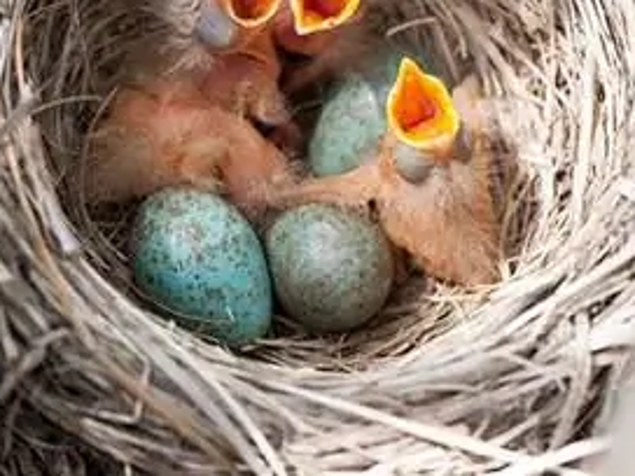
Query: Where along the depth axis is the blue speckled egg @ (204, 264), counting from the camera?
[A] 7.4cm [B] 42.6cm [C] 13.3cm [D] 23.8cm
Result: B
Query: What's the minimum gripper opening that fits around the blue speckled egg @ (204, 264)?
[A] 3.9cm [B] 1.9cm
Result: B
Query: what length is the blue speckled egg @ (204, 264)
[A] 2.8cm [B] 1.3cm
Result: A
